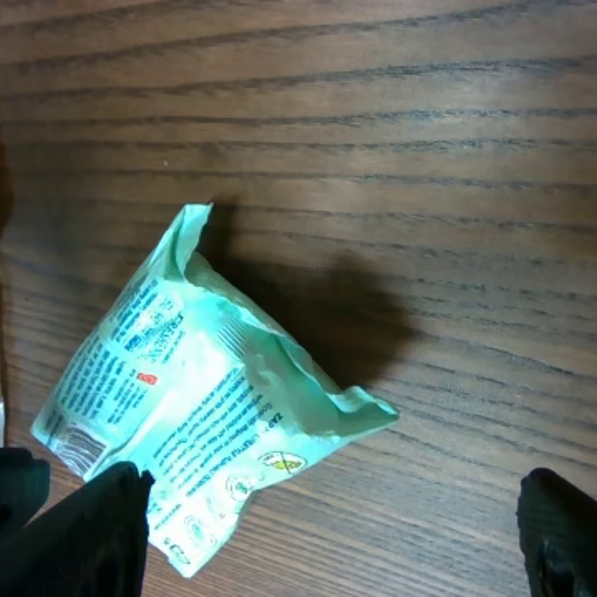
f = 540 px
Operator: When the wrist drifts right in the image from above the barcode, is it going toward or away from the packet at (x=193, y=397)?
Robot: toward
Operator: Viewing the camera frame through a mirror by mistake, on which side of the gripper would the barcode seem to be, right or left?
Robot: right
